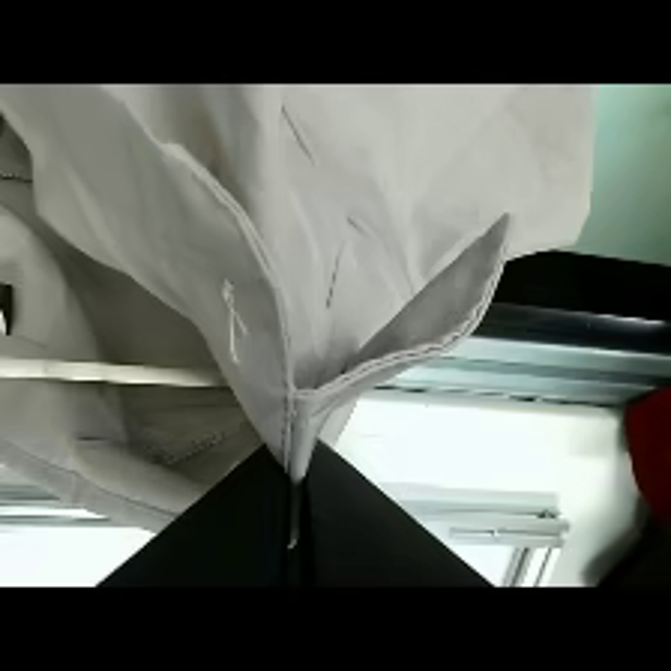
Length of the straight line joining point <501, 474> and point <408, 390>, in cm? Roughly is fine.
roughly 10 centimeters
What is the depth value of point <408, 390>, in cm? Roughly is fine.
roughly 43 centimeters
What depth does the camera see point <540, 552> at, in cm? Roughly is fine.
roughly 52 centimeters
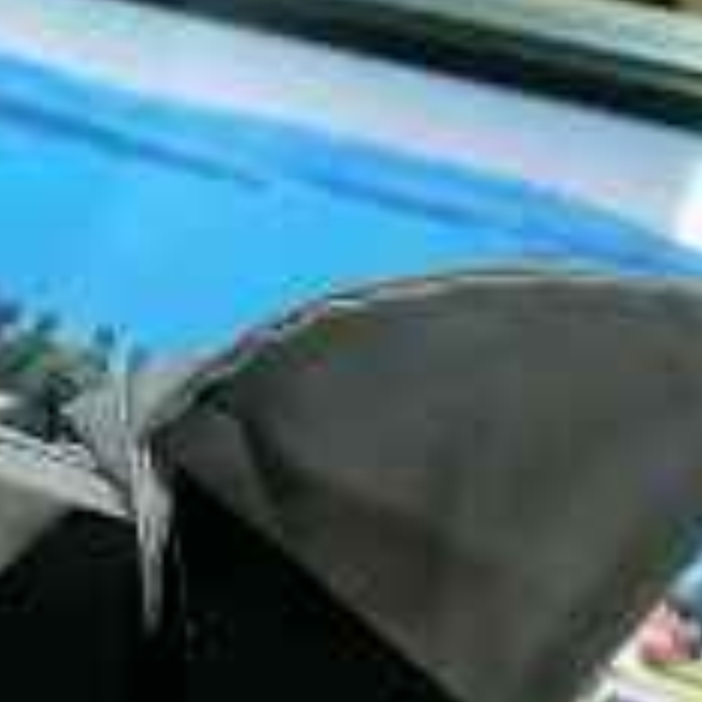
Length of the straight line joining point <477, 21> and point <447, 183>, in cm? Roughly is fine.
roughly 21 centimeters
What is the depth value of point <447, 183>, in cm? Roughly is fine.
roughly 103 centimeters
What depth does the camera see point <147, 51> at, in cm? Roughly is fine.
roughly 116 centimeters
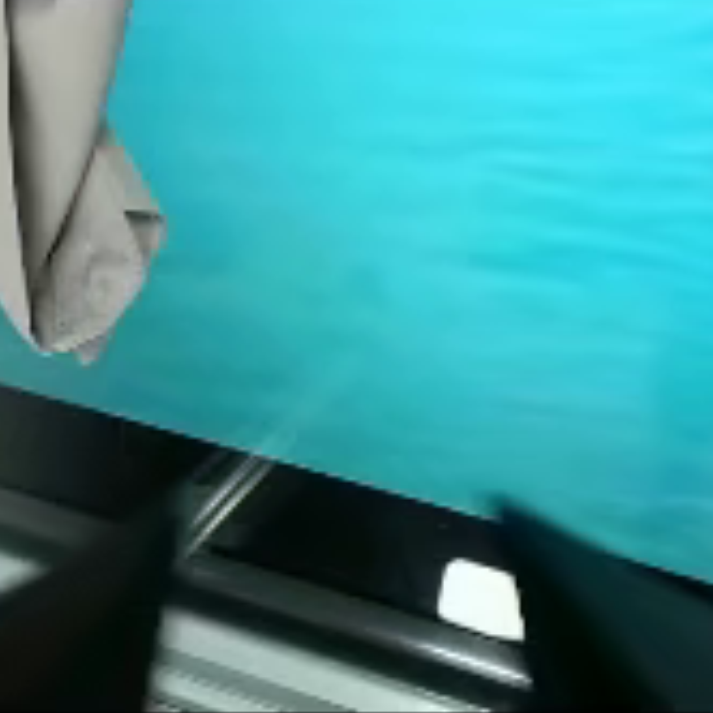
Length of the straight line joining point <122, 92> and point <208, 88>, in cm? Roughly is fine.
roughly 3 centimeters
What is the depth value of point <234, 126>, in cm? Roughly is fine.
roughly 27 centimeters
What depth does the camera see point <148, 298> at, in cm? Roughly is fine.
roughly 29 centimeters
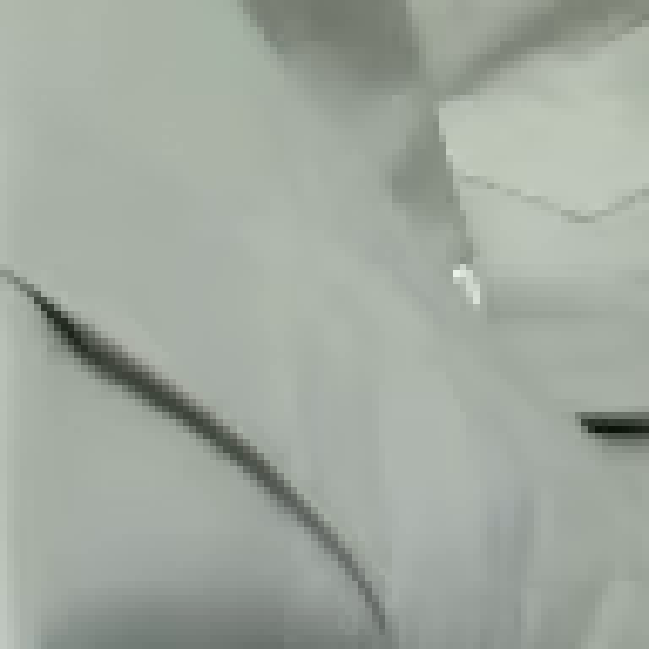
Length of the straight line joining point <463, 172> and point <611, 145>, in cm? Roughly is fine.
roughly 4 centimeters
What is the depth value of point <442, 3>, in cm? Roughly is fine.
roughly 54 centimeters
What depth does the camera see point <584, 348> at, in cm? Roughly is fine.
roughly 41 centimeters
